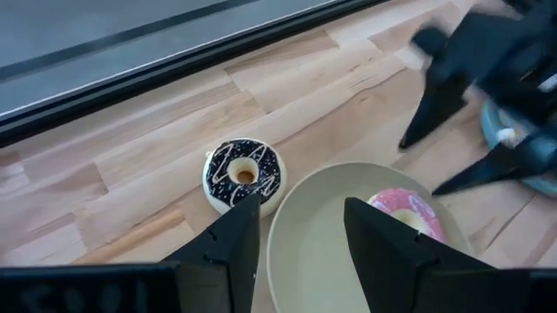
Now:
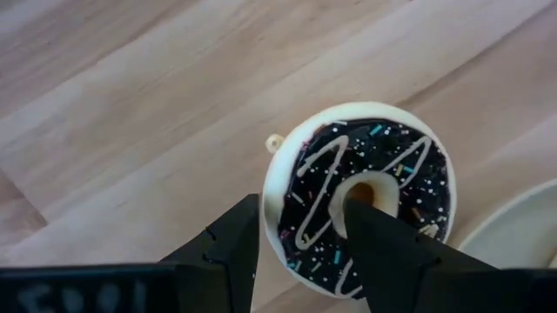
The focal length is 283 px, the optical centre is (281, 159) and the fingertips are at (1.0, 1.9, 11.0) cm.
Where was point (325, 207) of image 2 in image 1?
[225, 167]
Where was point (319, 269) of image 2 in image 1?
[222, 192]
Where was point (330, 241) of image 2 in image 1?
[227, 180]
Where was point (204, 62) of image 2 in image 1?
[185, 134]
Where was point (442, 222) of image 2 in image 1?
[276, 175]
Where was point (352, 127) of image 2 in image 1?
[234, 141]
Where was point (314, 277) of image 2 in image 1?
[220, 196]
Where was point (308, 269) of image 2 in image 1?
[217, 192]
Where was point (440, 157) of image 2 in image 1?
[271, 151]
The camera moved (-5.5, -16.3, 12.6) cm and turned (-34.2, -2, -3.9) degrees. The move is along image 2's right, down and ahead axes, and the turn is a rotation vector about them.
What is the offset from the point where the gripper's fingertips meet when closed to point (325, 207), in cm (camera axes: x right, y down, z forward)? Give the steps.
Same point in image 1: (225, 167)
Lens distortion: small
With the camera's turn undone = (225, 167) rotated by (34.2, 2, 3.9) degrees = (232, -26)
Parallax in y = -26 − 207 = -233 px
Pixels from centre = -26 − 159 = -185 px
Depth = (focal length × move down − pixels from centre × move ahead) ÷ parallax = (283 × (-16.3) − (-185) × 12.6) ÷ (-233) = (-4612.9 − (-2331)) ÷ (-233) = -2281.9 ÷ (-233) = 9.8 cm
Right of the camera = (x − centre x) × depth ÷ focal length = (325 − 281) × 9.8 ÷ 283 = 1.5 cm
Down from the camera = (y − centre y) × depth ÷ focal length = (207 − 159) × 9.8 ÷ 283 = 1.7 cm
From the fingertips = (right, down, depth) − fingertips = (1.5, 1.7, 9.8) − (1.0, 1.9, 11.0) = (0.5, -0.2, -1.2) cm
Is that point where the fingertips would close? yes
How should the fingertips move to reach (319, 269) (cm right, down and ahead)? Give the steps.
Same point in image 1: (222, 192)
Lens distortion: small
With the camera's turn undone = (222, 192) rotated by (34.2, 2, 3.9) degrees = (230, 7)
Parallax in y = 7 − 269 = -262 px
Pixels from centre = 7 − 159 = -152 px
Depth = (focal length × move down − pixels from centre × move ahead) ÷ parallax = (283 × (-16.3) − (-152) × 12.6) ÷ (-262) = (-4612.9 − (-1915.2)) ÷ (-262) = -2697.7 ÷ (-262) = 10.3 cm
Right of the camera = (x − centre x) × depth ÷ focal length = (319 − 281) × 10.3 ÷ 283 = 1.4 cm
Down from the camera = (y − centre y) × depth ÷ focal length = (269 − 159) × 10.3 ÷ 283 = 4.0 cm
From the fingertips = (right, down, depth) − fingertips = (1.4, 4.0, 10.3) − (1.0, 1.9, 11.0) = (0.4, 2.1, -0.7) cm
Is that point where the fingertips would close? no
